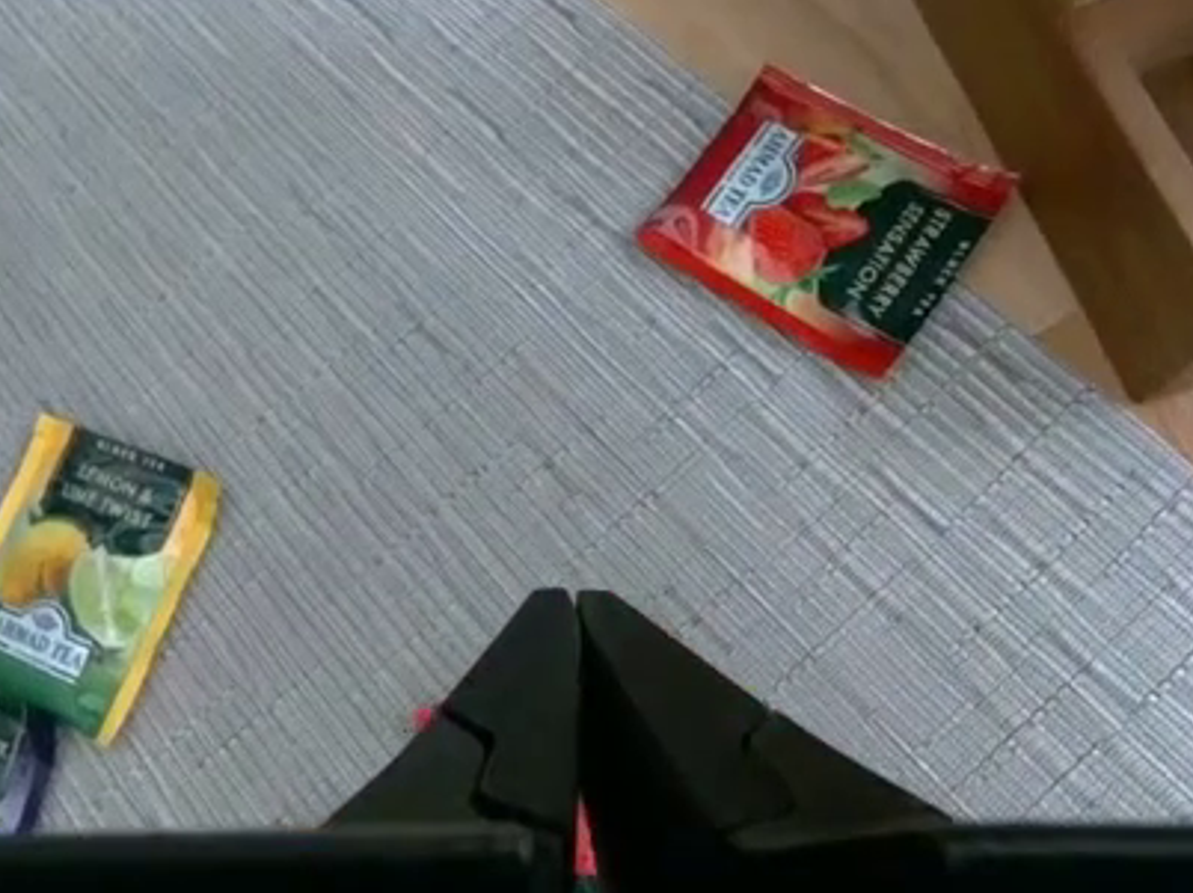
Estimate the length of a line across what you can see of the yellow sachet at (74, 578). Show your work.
Physical span ≈ 7.4 cm
Edges: (19, 699), (135, 449)
Span in pixels = sqrt((135 - 19)^2 + (699 - 449)^2) = 276 px
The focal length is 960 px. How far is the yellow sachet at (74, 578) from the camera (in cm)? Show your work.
Distance = focal length * physical span / span in pixels = 960 * 7.4 / 276 = 25.7 cm
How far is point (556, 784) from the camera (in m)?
0.063
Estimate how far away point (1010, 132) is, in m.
0.240
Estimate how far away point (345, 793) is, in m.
0.234
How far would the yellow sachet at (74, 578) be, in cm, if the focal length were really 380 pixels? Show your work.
Distance = focal length * physical span / span in pixels = 380 * 7.4 / 276 = 10.2 cm
